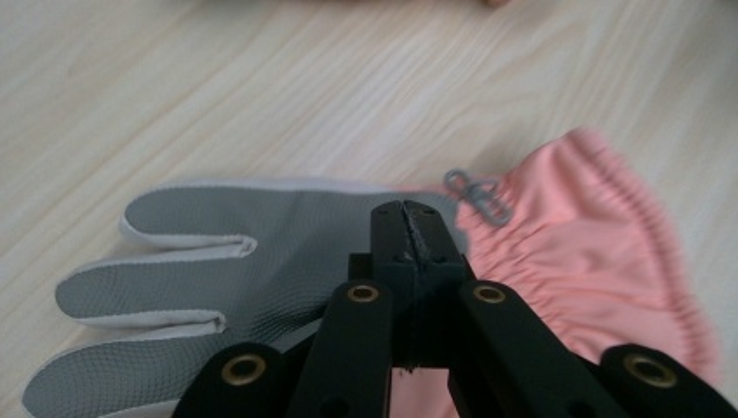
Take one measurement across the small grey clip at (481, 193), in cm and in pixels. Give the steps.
Real size ≈ 3.3 cm
Edge pixels: (453, 170), (509, 216)
Size in the image = √((509 − 453)² + (216 − 170)²) = 72 px
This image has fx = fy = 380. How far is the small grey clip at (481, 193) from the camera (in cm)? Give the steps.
Distance = focal length × real size / size in the image = 380 × 3.3 / 72 = 17.4 cm
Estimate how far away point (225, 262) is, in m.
0.151
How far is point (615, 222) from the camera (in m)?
0.165
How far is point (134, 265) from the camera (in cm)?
14.2
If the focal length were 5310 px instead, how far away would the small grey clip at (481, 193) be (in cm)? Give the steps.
Distance = focal length × real size / size in the image = 5310 × 3.3 / 72 = 243.4 cm
